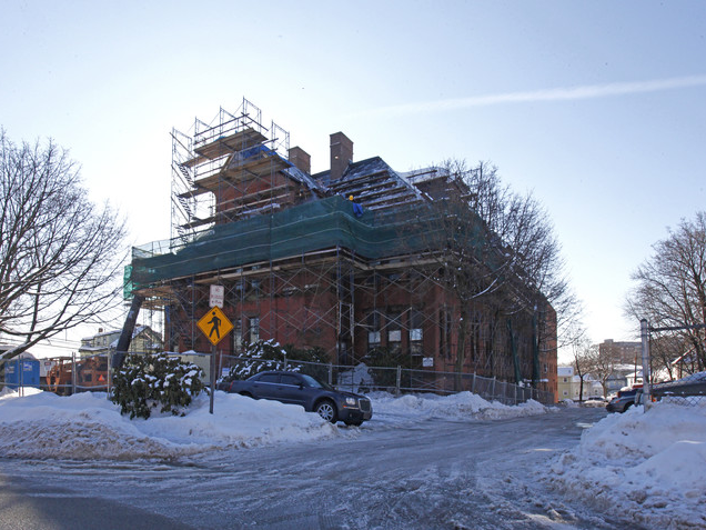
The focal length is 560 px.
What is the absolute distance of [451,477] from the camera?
793 centimetres

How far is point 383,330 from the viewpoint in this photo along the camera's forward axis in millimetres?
31650

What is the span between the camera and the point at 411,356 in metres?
29.6

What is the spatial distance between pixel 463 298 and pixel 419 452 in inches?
668

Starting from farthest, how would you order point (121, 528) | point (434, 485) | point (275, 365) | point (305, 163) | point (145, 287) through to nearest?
1. point (305, 163)
2. point (145, 287)
3. point (275, 365)
4. point (434, 485)
5. point (121, 528)

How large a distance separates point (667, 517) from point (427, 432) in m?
10.3

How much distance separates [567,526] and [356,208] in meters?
28.1

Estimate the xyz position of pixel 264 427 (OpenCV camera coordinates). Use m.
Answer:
(-1.94, 3.56, 12.34)

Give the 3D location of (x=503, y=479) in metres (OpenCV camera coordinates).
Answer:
(2.07, 2.95, 7.73)

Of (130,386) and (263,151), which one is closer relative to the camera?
(130,386)

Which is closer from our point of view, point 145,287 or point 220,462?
point 220,462

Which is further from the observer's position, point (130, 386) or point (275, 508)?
point (130, 386)

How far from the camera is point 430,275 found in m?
28.7

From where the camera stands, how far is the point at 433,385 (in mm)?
26938

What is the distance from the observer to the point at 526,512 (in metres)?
5.97

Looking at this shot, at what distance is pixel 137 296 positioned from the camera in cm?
3684

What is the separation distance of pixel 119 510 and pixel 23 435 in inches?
254

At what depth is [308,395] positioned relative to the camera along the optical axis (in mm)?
15709

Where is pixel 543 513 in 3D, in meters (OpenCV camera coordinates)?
(2.02, 2.63, 5.94)

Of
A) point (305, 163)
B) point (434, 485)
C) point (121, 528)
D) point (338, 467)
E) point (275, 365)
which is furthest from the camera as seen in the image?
point (305, 163)

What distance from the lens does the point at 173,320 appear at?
3664 cm

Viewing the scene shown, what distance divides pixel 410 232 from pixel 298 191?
12.0 meters

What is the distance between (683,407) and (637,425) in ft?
2.38
